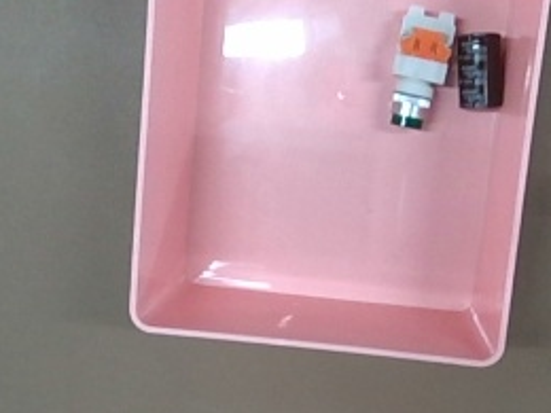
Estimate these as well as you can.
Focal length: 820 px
Find the distance between the surface at [507, 45] and the camera. Measure in millimetres. Roughly is fine.
=> 570 millimeters.
Distance, the surface at [185, 388] to the surface at [537, 367]? Measure in millimetres. Roughly is fine.
=> 272 millimeters.
Tell me the distance from the viewpoint to the surface at [537, 367]. Measure in millimetres. Roughly is fine.
=> 608 millimeters.
depth of the surface at [18, 346]
Measure in millimetres. Roughly is fine.
=> 652 millimeters.
What's the spatial distance between the surface at [539, 325] and the surface at [507, 45]? Measure in millimetres. Roughly is fine.
=> 209 millimeters.
